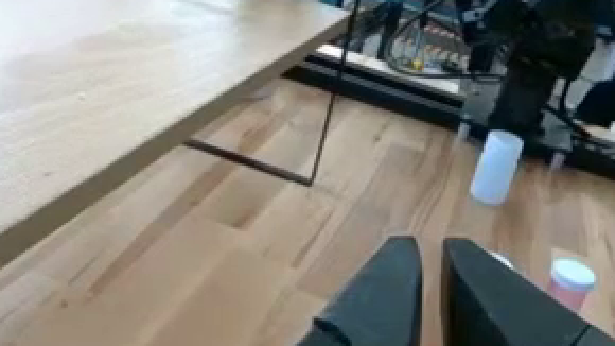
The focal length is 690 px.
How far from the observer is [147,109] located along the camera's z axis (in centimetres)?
27.3

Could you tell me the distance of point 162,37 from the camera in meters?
0.351

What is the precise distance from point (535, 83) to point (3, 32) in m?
0.557

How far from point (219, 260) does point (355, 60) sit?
1.551 feet

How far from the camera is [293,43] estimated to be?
15.57 inches

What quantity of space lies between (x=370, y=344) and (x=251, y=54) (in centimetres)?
29.9

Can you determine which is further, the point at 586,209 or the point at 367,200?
the point at 586,209

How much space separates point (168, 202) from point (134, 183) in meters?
0.035

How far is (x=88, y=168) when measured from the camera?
0.737 feet

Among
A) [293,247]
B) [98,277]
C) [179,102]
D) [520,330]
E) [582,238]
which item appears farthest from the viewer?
[582,238]

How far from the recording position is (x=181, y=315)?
0.397 meters

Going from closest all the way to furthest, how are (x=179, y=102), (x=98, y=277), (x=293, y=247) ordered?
1. (x=179, y=102)
2. (x=98, y=277)
3. (x=293, y=247)

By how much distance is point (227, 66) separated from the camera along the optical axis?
1.091ft

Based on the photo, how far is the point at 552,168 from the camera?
0.711 metres

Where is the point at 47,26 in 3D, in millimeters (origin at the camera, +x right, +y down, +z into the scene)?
(-121, -69, 335)

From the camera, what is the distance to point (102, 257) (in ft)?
1.412

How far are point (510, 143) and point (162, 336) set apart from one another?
34.5 centimetres

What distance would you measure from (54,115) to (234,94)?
0.086 m

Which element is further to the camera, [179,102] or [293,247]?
[293,247]

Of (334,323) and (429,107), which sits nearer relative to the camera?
(334,323)

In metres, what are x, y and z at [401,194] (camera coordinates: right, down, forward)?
(0.082, 0.018, 0.589)

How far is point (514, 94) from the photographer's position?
73.0cm

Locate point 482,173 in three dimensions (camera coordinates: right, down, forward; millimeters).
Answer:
(157, 0, 601)
